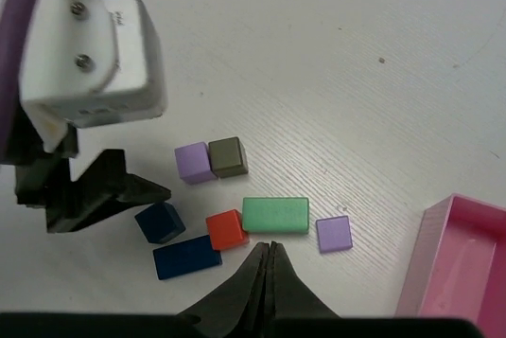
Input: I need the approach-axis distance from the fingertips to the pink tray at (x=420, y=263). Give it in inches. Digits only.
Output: 3.2
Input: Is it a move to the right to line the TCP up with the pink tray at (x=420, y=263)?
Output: yep
